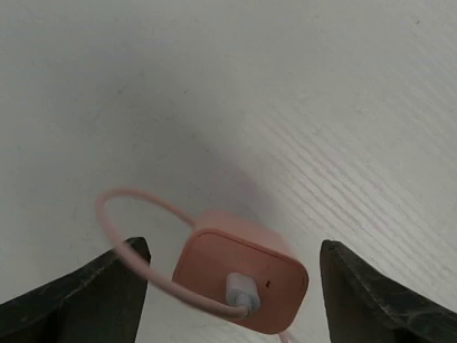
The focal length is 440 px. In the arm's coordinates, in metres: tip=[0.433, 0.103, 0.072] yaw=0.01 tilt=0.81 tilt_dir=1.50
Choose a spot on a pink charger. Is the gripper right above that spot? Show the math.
Pink charger: at (246, 277)
Where the gripper would land: (232, 250)
Error right in the image ≈ 0.003 m
Error up in the image ≈ -0.004 m
Image right, in the arm's axes = (cos(yaw), sin(yaw)) = (cos(0.01), sin(0.01)) = (1.000, 0.010)
Image up, in the arm's axes = (-sin(yaw), cos(yaw)) = (-0.010, 1.000)
Move = error right × image right + error up × image up = 0.003 × (1.000, 0.010) + (-0.004) × (-0.010, 1.000) = (0.003, -0.004) m
Goal = tip + move = (0.433, 0.103) + (0.003, -0.004) = (0.436, 0.099) m
Length of the move = √(0.003² + (-0.004)²) = 0.005 m
Lined up (within 0.02 m)? 0.005 < 0.02, so yes
